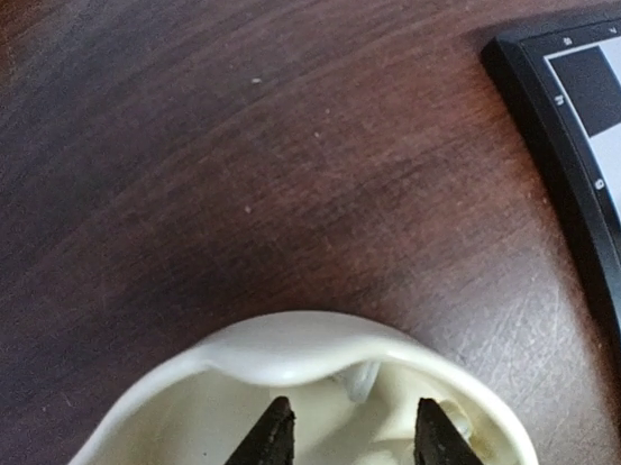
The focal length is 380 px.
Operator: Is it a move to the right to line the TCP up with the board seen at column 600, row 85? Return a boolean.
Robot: true
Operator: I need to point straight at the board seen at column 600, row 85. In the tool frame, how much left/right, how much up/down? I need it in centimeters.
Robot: The gripper should go 9.1 cm to the right and 8.5 cm up.
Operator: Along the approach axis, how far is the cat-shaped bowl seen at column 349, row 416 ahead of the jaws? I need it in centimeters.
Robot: 0.8 cm or so.
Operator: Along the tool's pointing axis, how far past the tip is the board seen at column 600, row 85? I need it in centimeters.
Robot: Close to 6.3 cm.
